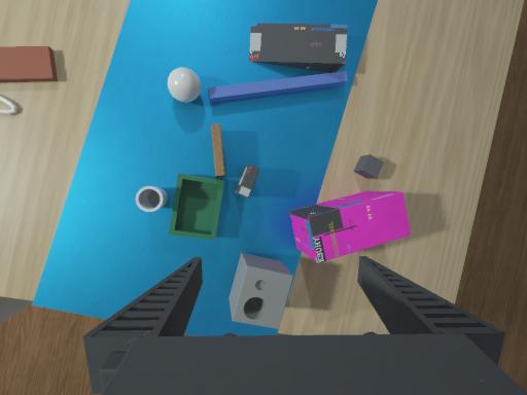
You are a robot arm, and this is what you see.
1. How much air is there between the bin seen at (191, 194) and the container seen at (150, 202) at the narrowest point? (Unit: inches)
0.4 inches
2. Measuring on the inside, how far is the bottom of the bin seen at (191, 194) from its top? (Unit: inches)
0.7 inches
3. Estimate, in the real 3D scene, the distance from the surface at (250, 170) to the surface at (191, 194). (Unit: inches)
3.8 inches
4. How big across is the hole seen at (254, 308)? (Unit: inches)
1.1 inches
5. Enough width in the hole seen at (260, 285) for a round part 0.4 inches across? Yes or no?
yes
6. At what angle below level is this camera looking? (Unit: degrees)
79 deg
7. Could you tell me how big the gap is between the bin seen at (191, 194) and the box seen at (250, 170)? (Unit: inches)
0.7 inches
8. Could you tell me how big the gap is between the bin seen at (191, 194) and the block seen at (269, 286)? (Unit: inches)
1.8 inches
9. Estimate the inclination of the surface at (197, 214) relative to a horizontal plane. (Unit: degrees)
0 deg
